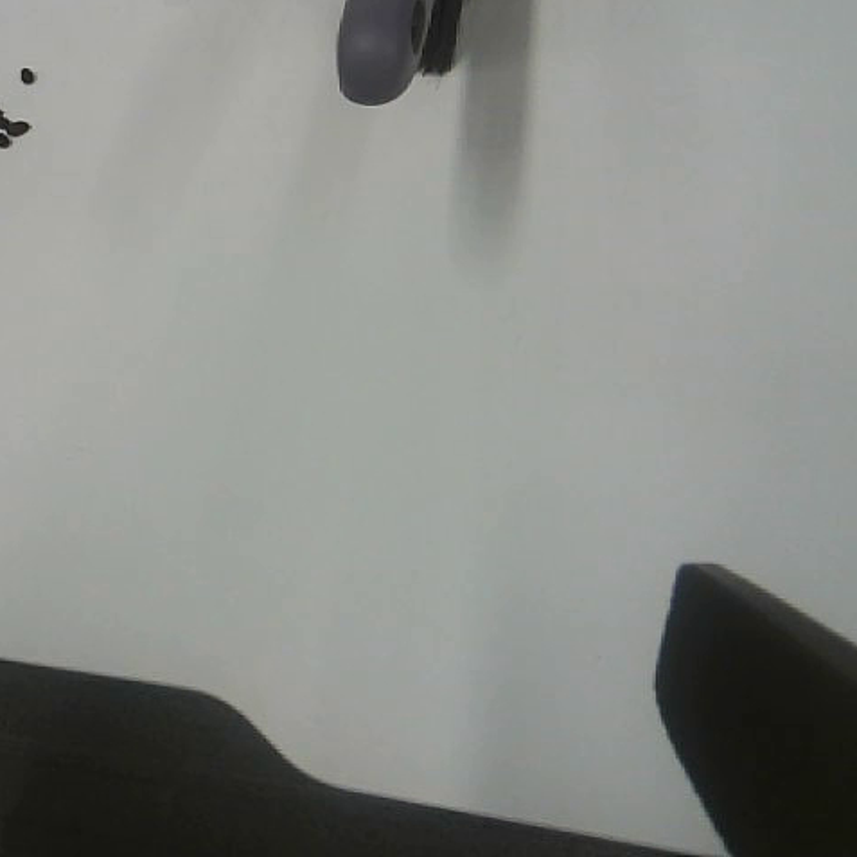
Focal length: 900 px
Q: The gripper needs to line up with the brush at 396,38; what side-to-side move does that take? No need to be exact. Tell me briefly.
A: It comes to 3 centimetres right.
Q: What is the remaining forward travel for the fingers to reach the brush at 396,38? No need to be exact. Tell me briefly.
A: Around 22 centimetres forward.
